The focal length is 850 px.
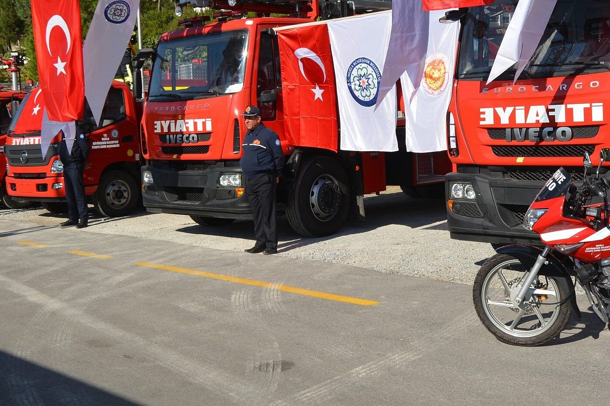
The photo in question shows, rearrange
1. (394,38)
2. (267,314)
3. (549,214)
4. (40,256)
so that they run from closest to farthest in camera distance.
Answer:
1. (549,214)
2. (267,314)
3. (394,38)
4. (40,256)

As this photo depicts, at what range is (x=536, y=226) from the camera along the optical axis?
5.37m

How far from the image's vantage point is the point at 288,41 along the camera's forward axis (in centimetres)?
1007

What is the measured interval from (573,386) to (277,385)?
1.69 meters

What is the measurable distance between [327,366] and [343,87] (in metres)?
5.34

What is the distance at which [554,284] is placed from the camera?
551cm

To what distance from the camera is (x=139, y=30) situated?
42.1 feet

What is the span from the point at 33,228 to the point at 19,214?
2.41 m

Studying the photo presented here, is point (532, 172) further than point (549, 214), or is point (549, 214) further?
point (532, 172)

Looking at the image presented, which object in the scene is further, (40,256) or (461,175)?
(40,256)

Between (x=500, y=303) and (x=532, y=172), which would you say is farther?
(x=532, y=172)

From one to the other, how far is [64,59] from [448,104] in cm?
532

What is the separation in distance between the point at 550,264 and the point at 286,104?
5.19 m

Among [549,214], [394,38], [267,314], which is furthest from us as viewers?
[394,38]

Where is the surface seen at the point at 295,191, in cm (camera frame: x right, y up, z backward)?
(-11, 13, -1008)

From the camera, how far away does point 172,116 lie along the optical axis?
34.5ft

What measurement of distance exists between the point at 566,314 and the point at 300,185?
16.5 feet

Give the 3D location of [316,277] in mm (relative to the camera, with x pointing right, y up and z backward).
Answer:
(106, -702, -8175)

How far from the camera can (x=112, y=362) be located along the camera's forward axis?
18.7 feet

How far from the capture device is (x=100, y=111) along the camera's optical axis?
1099cm

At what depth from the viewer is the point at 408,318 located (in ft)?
21.4

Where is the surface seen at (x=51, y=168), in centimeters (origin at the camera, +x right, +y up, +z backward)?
(-395, 54, -1326)

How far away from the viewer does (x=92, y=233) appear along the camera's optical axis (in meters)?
12.0
